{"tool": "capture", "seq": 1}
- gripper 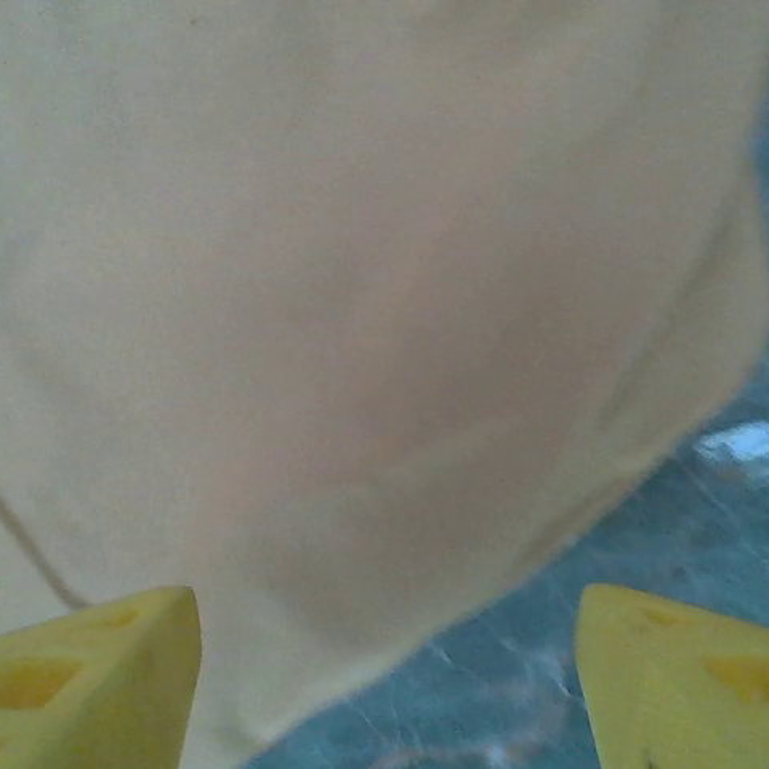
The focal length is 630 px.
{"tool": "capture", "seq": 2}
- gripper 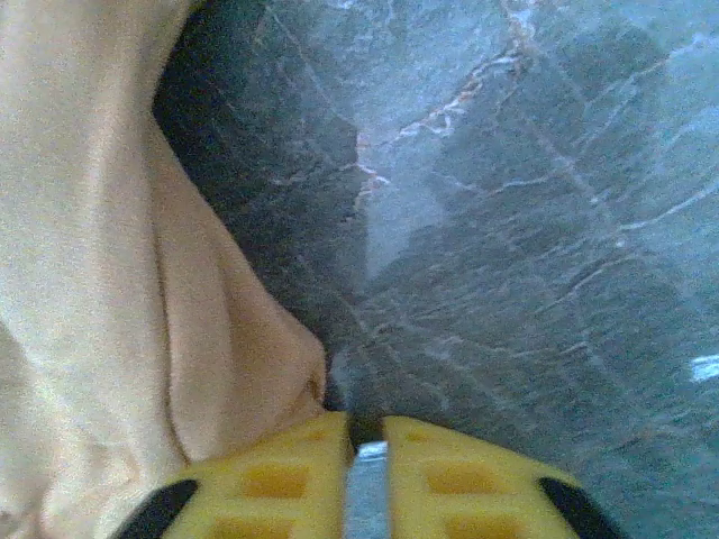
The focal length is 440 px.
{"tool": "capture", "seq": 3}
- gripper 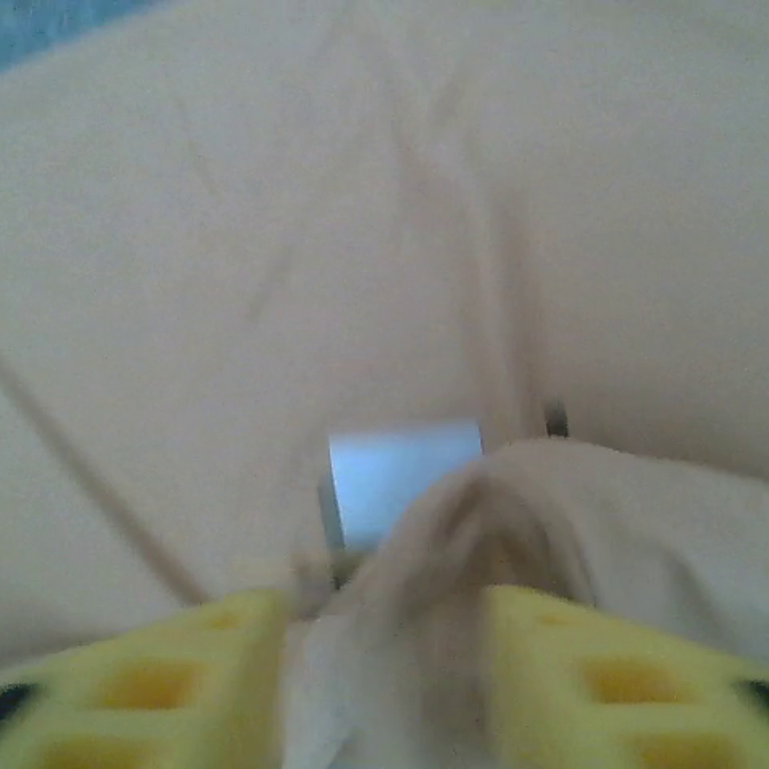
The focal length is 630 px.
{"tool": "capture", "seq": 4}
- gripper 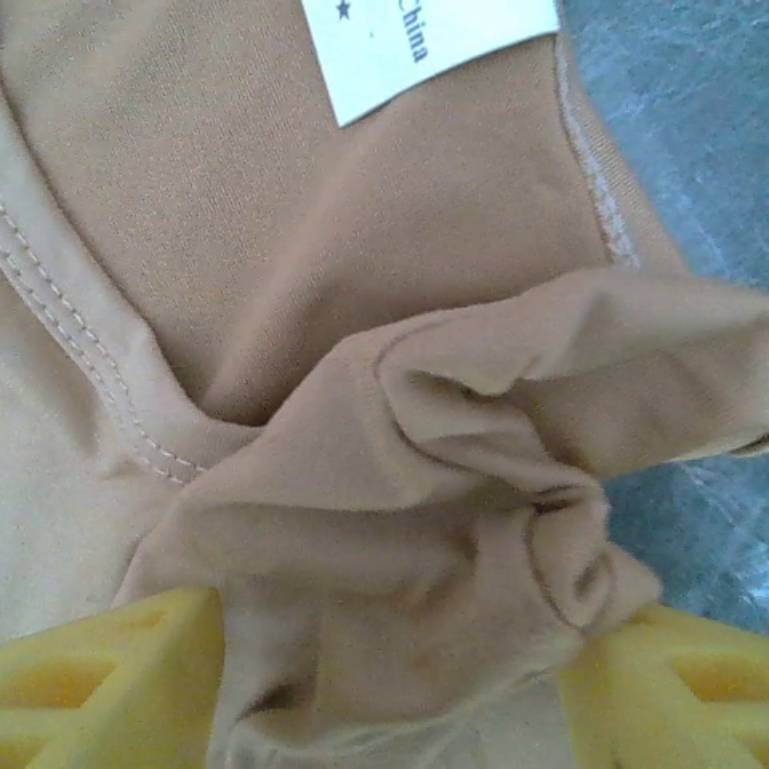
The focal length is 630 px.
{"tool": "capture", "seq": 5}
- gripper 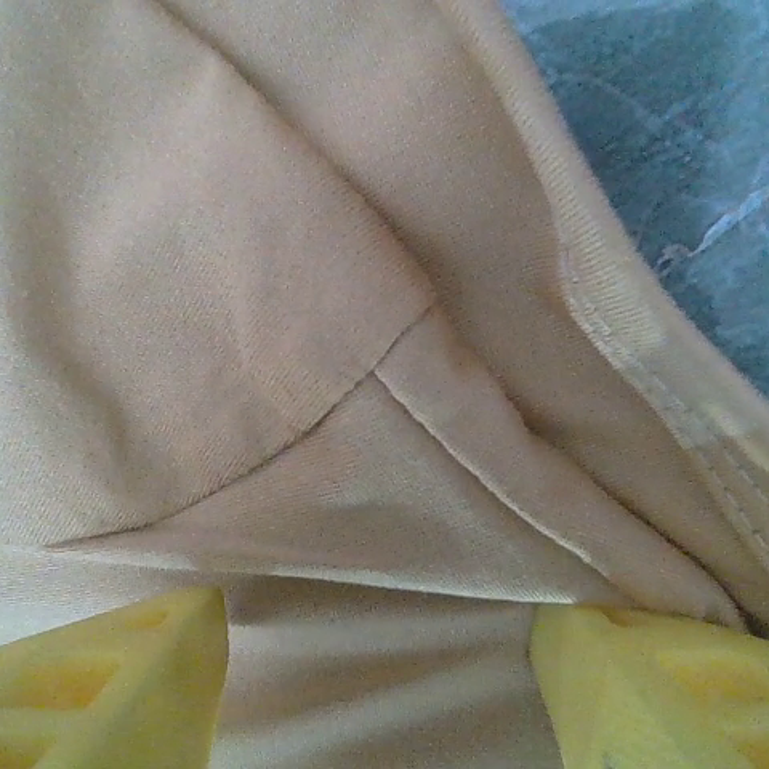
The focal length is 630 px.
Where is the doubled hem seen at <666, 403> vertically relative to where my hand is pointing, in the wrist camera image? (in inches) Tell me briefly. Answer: Looks like 1.5 inches up.
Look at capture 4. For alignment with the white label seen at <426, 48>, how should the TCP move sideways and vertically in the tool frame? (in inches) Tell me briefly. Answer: Move 0.2 inches right and 3.0 inches up.
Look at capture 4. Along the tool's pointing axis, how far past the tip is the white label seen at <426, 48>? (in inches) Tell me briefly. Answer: Around 1.3 inches to go.
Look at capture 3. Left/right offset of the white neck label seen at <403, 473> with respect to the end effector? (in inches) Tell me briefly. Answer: Something like 0.3 inches right.
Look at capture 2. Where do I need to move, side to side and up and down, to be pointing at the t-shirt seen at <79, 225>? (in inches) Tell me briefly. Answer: 1.6 inches left and 2.0 inches up should do it.
